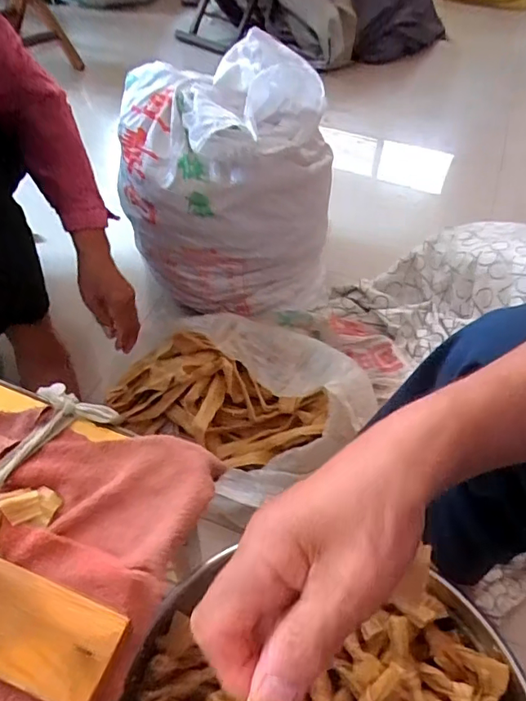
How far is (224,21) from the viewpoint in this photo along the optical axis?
7.096 ft

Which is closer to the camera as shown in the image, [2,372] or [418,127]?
[2,372]

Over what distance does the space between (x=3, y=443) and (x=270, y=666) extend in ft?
0.736

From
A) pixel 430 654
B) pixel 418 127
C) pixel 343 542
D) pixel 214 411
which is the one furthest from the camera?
pixel 418 127

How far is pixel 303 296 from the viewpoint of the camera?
0.985m

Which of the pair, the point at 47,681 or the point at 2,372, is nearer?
the point at 47,681

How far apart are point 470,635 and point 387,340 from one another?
520mm

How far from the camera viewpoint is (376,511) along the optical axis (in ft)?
0.730

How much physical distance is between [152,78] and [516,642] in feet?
3.126

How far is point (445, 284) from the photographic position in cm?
89.7

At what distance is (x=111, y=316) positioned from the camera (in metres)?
0.740

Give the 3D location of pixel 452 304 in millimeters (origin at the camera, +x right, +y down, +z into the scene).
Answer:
(316, -77, 880)

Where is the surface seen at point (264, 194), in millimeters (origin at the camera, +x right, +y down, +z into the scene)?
(2, -235, 799)

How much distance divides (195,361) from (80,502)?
0.512 m

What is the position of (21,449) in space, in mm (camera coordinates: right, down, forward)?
(-153, 63, 336)

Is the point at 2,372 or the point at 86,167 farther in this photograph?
the point at 2,372

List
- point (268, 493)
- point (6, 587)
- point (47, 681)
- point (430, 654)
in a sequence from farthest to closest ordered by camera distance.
point (268, 493)
point (430, 654)
point (6, 587)
point (47, 681)

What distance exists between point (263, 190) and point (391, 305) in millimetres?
310

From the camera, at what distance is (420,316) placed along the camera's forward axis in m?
0.907

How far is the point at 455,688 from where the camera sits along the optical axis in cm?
38.2

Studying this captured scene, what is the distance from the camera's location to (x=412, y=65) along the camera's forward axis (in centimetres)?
201.2

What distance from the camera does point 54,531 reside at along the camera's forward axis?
31.1cm

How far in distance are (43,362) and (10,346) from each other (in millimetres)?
53
